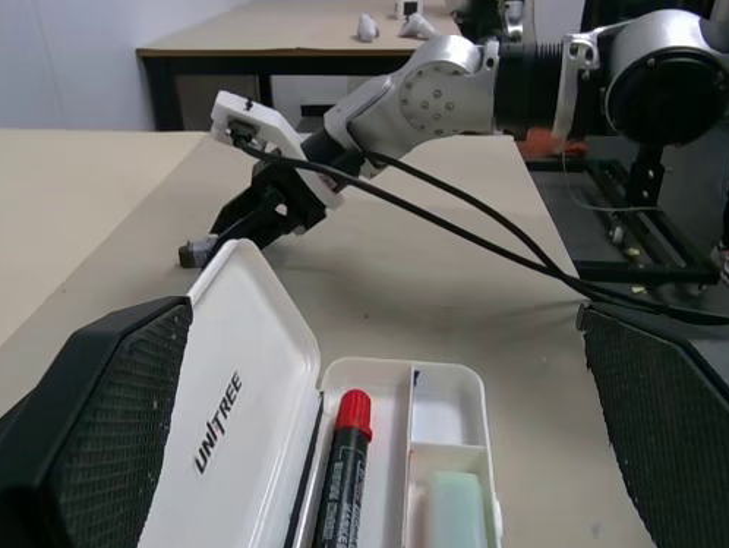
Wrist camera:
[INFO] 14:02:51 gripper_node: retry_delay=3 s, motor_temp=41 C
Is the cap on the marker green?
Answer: No, the cap on the marker is red.
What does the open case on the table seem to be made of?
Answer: Plastic
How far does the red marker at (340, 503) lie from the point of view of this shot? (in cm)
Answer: 24.3 cm
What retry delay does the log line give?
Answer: The retry delay is 3 s.
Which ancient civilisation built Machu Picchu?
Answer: The Inca
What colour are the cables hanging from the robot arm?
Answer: The cables are black.
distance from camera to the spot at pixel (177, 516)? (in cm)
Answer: 18.6 cm
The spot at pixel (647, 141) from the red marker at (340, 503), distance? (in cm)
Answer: 26.7 cm
